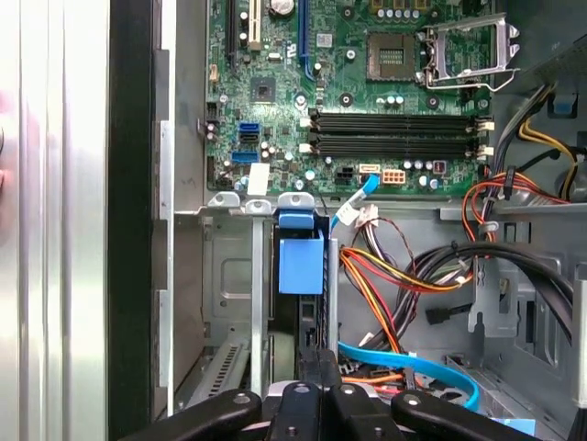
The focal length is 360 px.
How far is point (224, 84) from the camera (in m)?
0.314
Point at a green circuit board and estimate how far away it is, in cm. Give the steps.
Position in the image: (258, 87)
Edges: (206, 96), (489, 98)
Apparent size = √((489 − 206)² + (98 − 96)²) = 283 px
Real size ≈ 24.8 cm
Distance from the camera = focal length × real size ÷ apparent size = 360 × 24.8 ÷ 283 = 31.5 cm
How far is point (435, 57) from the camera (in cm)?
30.8
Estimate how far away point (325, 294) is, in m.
0.186
